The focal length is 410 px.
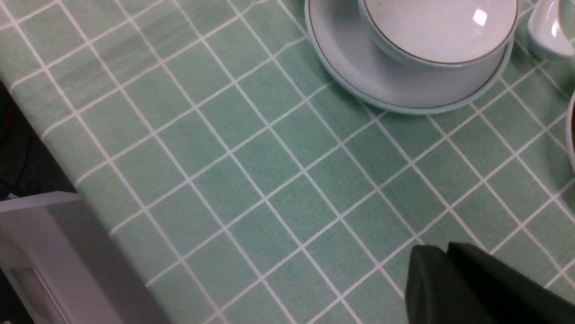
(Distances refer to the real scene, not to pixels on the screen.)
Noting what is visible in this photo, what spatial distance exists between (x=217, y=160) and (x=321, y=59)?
0.119 metres

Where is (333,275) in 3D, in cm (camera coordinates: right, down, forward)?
(2.9, 8.2, 31.8)

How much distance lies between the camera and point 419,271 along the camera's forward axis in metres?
0.098

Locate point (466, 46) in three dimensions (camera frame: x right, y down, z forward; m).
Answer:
(0.132, -0.096, 0.319)

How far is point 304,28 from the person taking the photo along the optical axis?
36.1 cm

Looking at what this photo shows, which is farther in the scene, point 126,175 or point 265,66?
point 265,66

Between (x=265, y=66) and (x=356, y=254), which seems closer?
(x=356, y=254)

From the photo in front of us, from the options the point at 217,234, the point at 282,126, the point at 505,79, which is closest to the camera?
the point at 217,234

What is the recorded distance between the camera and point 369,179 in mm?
337

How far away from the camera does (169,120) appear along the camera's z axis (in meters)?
0.332

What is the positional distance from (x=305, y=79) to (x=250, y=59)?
50mm

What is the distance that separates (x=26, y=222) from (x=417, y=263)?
0.598 metres

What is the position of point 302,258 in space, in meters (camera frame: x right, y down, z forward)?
(0.005, 0.070, 0.318)

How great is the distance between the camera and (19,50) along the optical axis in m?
0.333

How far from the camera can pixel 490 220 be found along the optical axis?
340mm

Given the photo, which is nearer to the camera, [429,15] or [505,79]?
[429,15]

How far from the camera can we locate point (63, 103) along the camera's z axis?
1.073 ft

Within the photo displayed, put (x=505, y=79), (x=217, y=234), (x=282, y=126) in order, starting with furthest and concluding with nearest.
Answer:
1. (x=505, y=79)
2. (x=282, y=126)
3. (x=217, y=234)

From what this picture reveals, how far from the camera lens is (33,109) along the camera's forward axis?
32.4 centimetres

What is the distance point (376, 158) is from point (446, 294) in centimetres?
25.7

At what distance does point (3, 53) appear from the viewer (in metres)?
0.331

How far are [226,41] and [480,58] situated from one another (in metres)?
0.206

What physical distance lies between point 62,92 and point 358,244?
266mm
